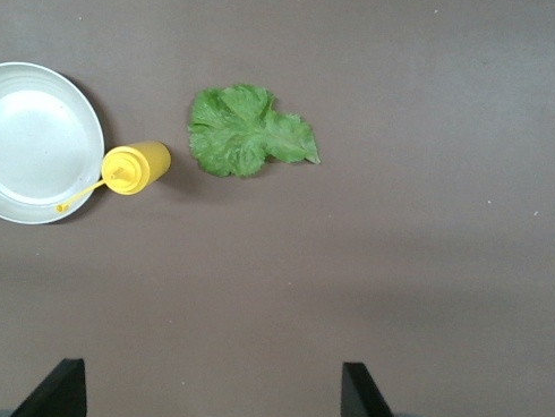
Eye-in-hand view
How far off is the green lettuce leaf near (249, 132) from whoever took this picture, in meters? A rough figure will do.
0.54 m
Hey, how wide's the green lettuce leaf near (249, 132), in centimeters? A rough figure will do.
14 cm
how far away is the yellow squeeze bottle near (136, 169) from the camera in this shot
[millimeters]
419 mm
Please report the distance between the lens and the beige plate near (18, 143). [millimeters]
555 mm
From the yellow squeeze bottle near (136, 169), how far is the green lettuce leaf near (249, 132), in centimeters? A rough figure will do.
17 cm
